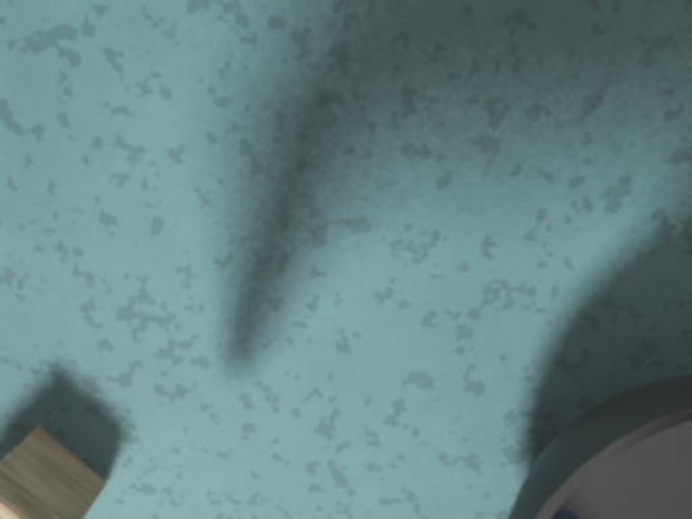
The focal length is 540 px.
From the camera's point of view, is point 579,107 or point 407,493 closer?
point 579,107

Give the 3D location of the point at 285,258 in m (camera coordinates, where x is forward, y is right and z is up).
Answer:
(0.143, -0.016, 0.000)

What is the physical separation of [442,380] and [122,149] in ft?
0.342

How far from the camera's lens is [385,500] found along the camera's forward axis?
0.162m

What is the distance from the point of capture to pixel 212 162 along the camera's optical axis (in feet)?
0.449

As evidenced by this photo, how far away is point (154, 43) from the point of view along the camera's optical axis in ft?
0.426

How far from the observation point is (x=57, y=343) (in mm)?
150

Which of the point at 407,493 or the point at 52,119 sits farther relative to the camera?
the point at 407,493

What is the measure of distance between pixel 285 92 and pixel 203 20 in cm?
2.5

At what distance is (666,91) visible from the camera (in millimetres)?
130

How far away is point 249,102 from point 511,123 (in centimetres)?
6.4

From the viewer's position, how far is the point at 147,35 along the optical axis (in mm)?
129

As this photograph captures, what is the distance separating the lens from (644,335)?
14.7 cm

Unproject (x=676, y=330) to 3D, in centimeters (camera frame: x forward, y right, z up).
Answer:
(14.6, 8.9, -1.9)

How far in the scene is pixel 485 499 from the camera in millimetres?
161

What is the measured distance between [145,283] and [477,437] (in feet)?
0.335
